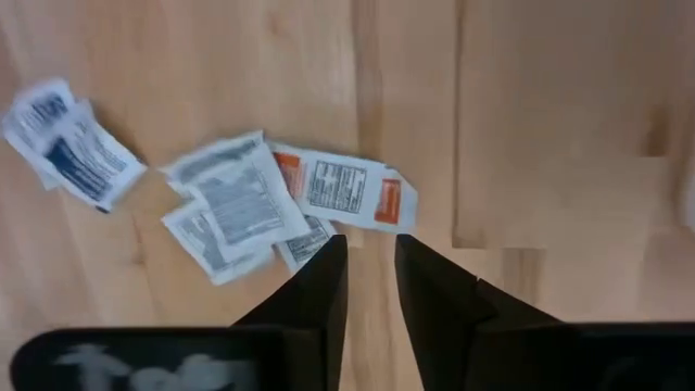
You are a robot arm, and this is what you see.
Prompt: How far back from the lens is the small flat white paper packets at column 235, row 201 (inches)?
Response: 7.3

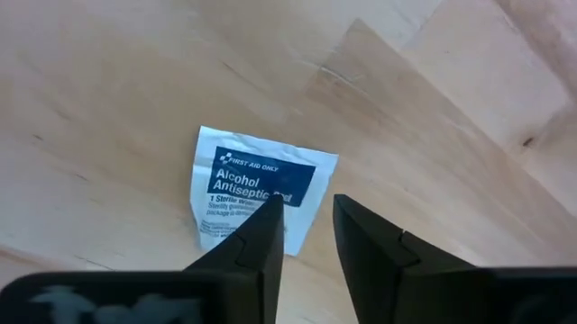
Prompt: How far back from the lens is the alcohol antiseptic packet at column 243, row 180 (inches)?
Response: 4.6

